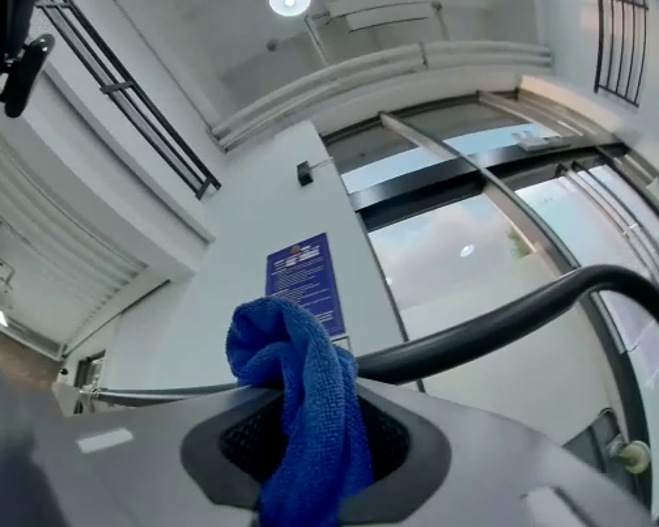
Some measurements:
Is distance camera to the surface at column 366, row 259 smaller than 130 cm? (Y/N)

Y

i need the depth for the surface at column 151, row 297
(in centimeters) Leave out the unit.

122.1

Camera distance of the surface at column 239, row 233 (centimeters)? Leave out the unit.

113.3

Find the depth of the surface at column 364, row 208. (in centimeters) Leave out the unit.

122.5

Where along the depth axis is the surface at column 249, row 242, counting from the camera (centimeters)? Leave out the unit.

102.9

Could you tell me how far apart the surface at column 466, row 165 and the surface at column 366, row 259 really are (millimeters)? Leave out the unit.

1128

